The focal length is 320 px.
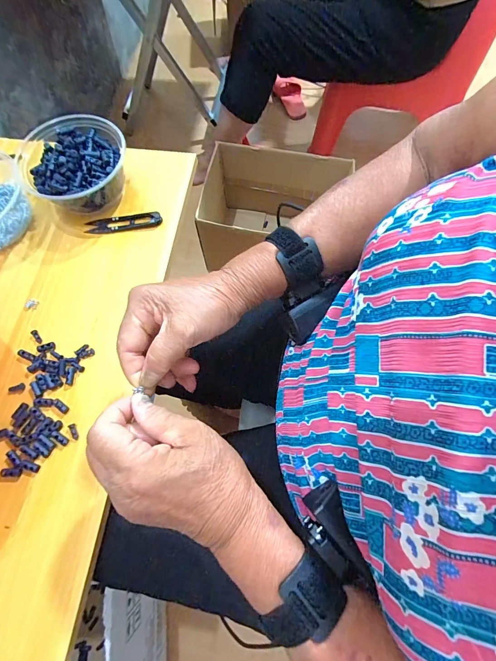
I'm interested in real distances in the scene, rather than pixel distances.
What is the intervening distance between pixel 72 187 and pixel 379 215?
0.347m

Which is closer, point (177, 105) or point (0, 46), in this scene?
point (0, 46)

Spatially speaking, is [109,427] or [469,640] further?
[109,427]

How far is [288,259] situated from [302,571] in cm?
22.0

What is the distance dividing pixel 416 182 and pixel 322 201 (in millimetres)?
75

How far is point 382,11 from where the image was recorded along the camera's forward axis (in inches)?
27.05

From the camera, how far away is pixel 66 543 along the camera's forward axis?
0.314 m

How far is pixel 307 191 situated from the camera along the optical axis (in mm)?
874

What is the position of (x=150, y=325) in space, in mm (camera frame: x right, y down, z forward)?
(-78, -4, 260)

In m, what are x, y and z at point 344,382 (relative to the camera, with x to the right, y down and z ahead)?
(0.068, 0.037, 0.227)

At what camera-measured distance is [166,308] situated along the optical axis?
0.251 meters

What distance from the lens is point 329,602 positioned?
0.647ft

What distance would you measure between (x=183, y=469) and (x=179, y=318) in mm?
105

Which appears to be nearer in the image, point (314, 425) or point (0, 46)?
point (314, 425)

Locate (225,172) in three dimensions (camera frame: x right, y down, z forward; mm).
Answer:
(-61, -431, 882)

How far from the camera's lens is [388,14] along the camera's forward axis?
0.689 m

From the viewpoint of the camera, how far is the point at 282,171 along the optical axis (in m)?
0.845

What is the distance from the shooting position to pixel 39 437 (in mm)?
336

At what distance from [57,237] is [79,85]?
36.72 inches

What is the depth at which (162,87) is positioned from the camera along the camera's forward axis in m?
1.209

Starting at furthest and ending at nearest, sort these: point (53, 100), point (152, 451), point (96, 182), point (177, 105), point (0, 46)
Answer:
point (177, 105) → point (53, 100) → point (0, 46) → point (96, 182) → point (152, 451)

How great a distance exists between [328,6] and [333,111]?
259 millimetres

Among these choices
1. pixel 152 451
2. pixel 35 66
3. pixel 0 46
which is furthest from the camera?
pixel 35 66
